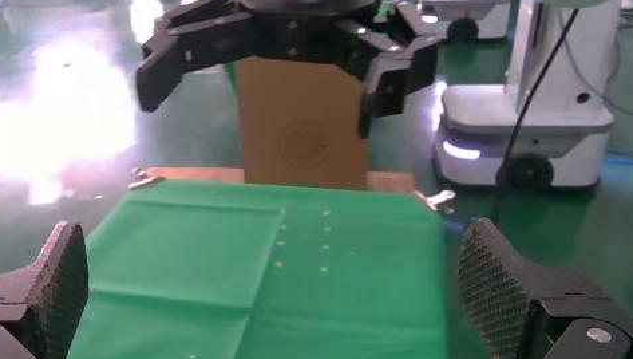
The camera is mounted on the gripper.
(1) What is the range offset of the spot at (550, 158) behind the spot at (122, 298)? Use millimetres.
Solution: 1528mm.
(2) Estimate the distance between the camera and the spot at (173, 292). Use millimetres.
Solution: 831mm.
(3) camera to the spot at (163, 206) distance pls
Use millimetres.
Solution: 1031mm.
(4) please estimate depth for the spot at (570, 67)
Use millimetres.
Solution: 2187mm.
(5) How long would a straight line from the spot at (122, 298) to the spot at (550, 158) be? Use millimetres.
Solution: 1928mm.
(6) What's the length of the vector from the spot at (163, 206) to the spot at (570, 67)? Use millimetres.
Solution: 1688mm.
